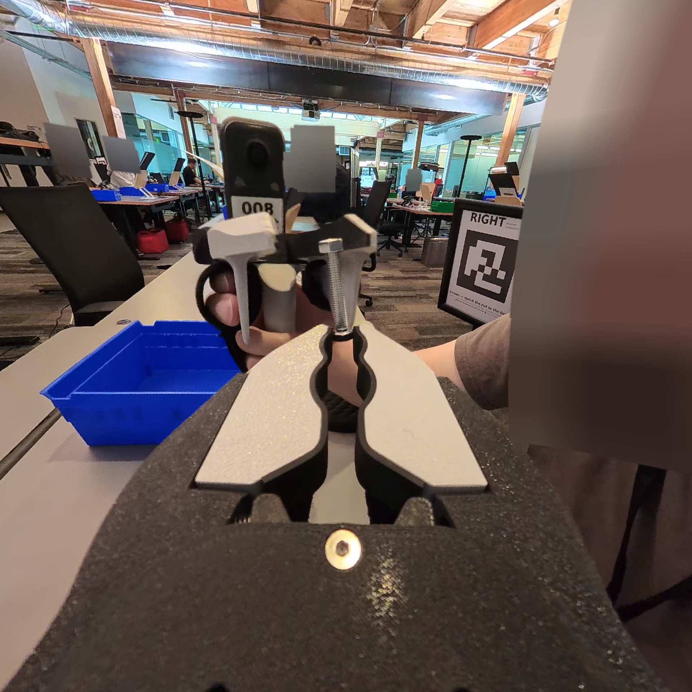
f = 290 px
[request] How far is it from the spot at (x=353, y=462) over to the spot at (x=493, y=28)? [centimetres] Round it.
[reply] 657 cm
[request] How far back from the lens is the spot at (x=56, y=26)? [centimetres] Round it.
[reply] 385 cm
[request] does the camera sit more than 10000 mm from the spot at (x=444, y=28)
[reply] no
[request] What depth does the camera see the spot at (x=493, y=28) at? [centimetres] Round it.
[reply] 428 cm
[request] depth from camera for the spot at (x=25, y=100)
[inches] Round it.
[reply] 185 in
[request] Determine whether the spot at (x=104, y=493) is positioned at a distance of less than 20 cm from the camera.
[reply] no
